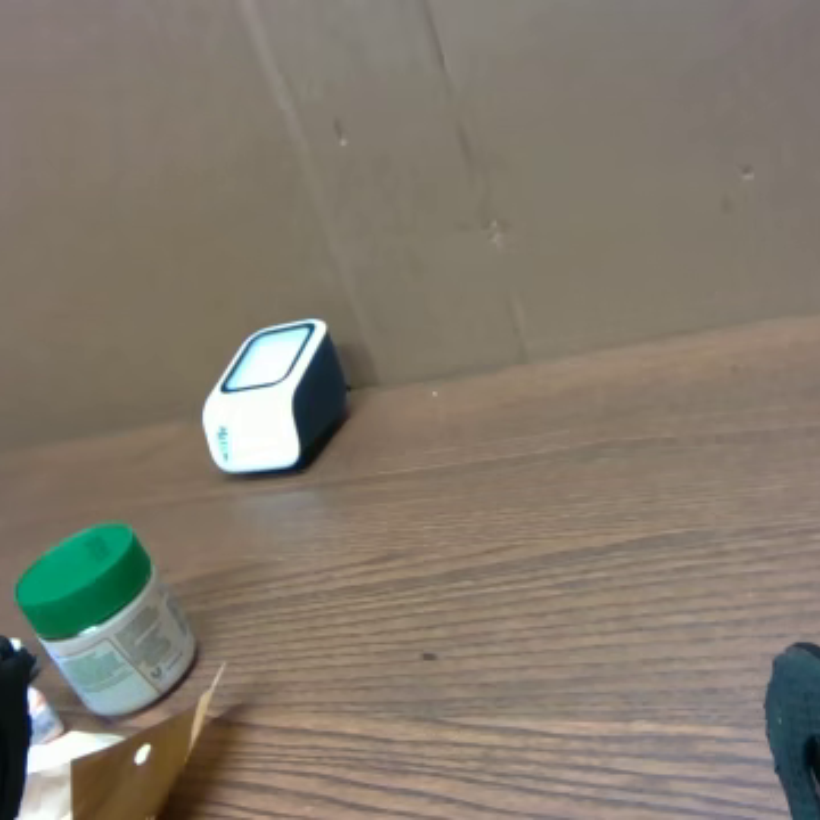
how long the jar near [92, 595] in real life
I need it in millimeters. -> 99 mm.
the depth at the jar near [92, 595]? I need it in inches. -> 14.4 in.
